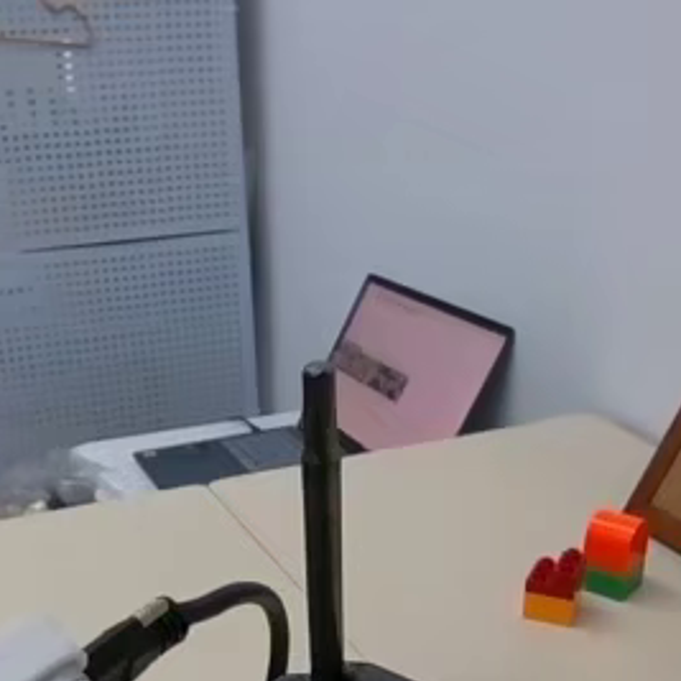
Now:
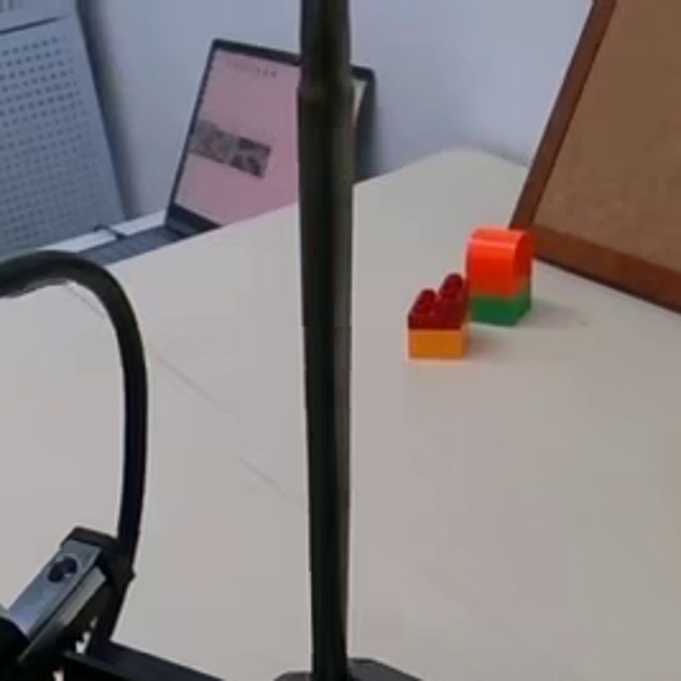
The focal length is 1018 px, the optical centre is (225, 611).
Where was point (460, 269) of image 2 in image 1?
[579, 545]
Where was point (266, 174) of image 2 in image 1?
[400, 401]
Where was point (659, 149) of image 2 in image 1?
out of view
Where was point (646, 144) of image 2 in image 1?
out of view
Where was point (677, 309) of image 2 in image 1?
out of view
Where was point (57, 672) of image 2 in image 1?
out of view
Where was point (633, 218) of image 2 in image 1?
out of view
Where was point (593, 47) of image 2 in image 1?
out of view
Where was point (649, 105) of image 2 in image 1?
out of view
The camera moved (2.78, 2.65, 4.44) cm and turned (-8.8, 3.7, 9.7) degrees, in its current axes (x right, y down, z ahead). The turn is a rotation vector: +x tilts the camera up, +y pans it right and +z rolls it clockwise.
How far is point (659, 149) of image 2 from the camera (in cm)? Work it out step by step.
In image 1: out of view, so can't triangulate
Depth: about 60.5 cm
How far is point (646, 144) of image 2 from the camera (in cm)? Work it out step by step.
In image 1: out of view, so can't triangulate
Depth: about 61.2 cm
